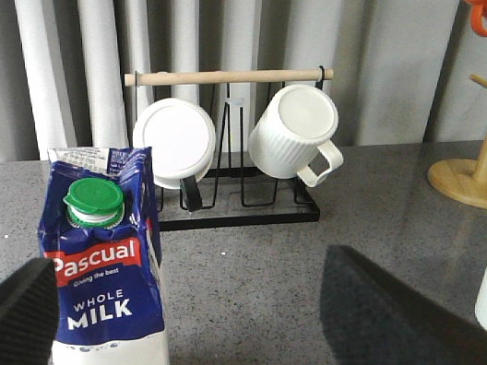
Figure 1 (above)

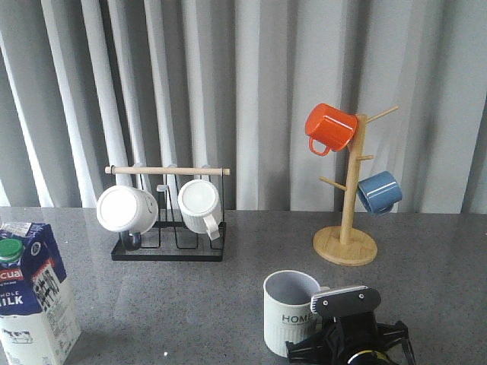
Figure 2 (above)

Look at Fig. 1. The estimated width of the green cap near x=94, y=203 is 3.2 cm.
